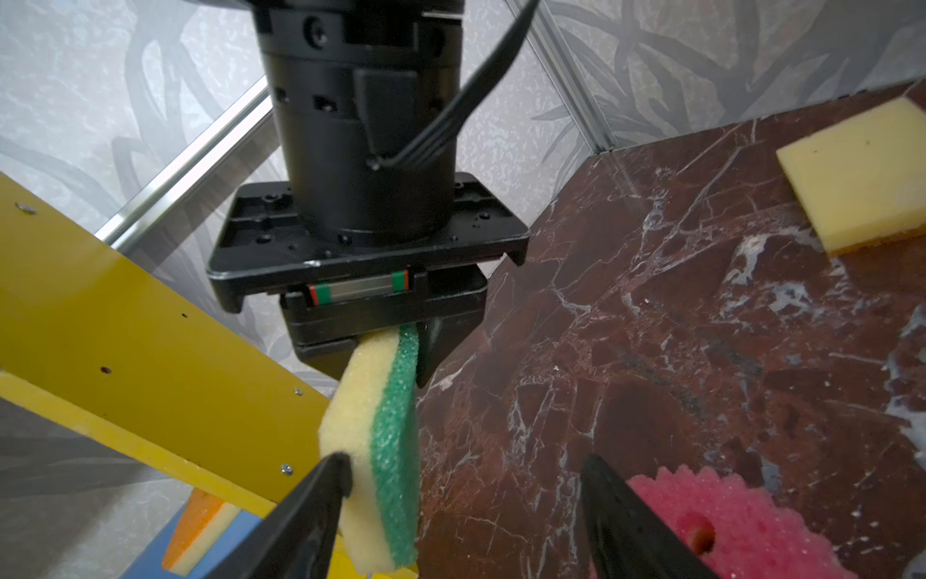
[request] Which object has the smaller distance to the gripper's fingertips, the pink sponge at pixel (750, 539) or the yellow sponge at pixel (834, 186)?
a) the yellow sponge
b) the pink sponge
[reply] b
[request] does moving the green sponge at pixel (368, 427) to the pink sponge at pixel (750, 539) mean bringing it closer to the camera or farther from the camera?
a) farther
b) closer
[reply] a
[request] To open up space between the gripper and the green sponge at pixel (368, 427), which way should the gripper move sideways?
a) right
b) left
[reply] a
